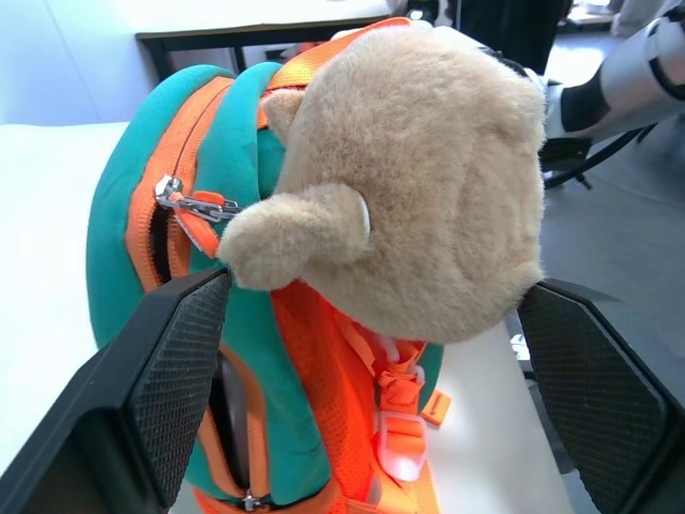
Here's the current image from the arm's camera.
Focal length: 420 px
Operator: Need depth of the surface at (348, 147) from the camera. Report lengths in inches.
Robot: It's 3.8 in away.
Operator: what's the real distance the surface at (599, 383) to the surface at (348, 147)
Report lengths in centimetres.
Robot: I'd say 6.8 cm.
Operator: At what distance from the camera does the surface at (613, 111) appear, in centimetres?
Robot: 31.8 cm from the camera.
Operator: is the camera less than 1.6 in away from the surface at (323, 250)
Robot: Nope
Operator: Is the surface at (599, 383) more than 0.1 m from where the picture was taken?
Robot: Nope
